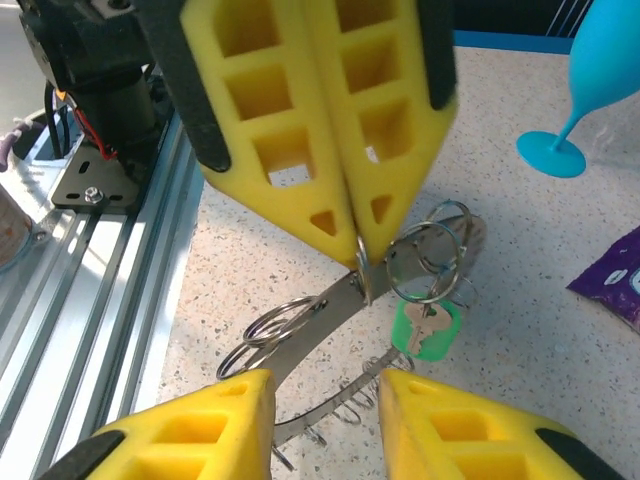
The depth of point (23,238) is 293 millimeters.
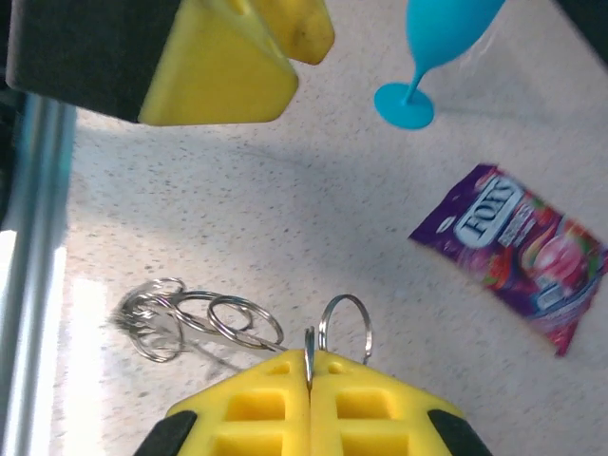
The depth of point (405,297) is 335 millimeters.
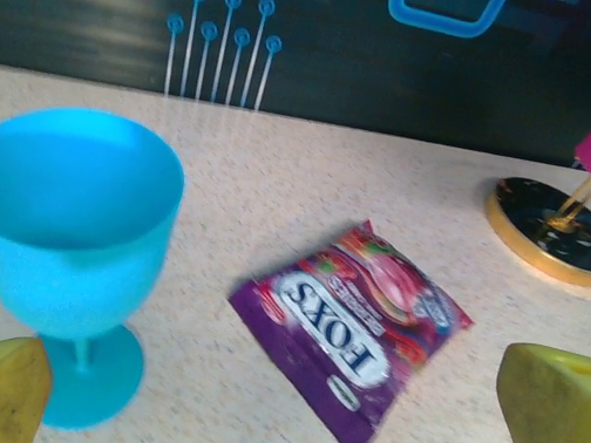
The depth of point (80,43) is 475 millimeters.
